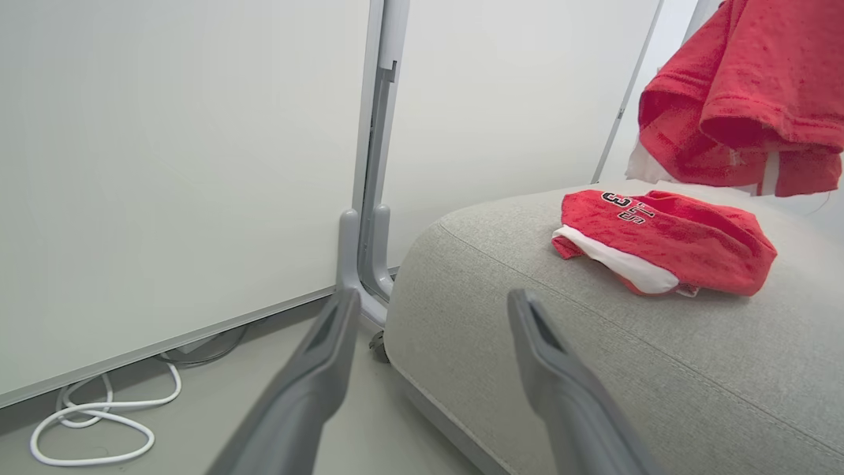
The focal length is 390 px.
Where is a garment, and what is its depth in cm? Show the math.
Location: (679, 243)
Opposite edges: (552, 241), (770, 244)
Size in pixels = √((770 - 552)² + (244 - 241)²) = 218 px
Actual size ≈ 20.9 cm
Distance from the camera = focal length × actual size / size in pixels = 390 × 20.9 / 218 = 37.4 cm
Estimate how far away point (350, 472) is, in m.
0.534
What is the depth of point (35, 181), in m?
0.386
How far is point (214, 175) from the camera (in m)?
0.520
